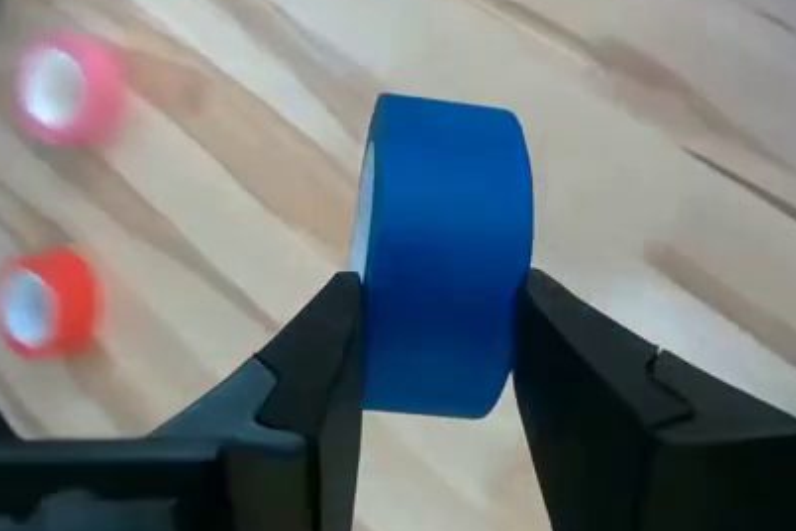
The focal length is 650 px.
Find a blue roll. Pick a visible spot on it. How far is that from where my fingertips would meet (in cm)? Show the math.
Where the fingertips would meet: pixel (449, 308), depth ≈ 10.9 cm
Blue roll: pixel (444, 216), depth ≈ 9.8 cm
Forward = object depth - fingertip depth = 9.8 - 10.9 = -1.1 cm
Right of the fingertips ≈ -0.2 cm
Down from the fingertips ≈ -1.6 cm
Distance = sqrt(forward^2 + right^2 + down^2) = sqrt((-1.1)^2 + (-0.2)^2 + (-1.6)^2) = 2.0 cm
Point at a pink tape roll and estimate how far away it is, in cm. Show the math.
Pixel: (70, 82)
Edge pixels: (70, 34), (70, 143)
Size in pixels = 143 - 34 = 109 px
Actual size ≈ 6.1 cm
Depth = focal length * actual size / size in pixels = 650 * 6.1 / 109 = 36.4 cm
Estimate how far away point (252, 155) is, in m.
0.331
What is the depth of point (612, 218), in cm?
25.7
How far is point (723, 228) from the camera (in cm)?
24.0
